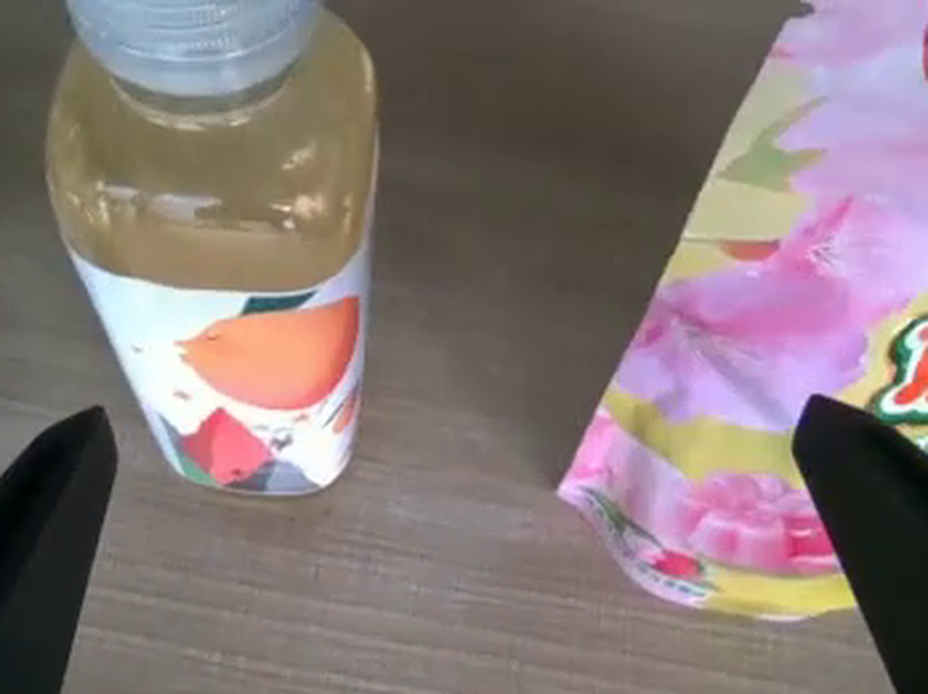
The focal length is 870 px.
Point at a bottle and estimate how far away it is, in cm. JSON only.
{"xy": [211, 118], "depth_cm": 14.1}
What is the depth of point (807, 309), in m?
0.153
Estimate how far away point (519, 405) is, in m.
0.295
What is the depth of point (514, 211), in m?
0.322
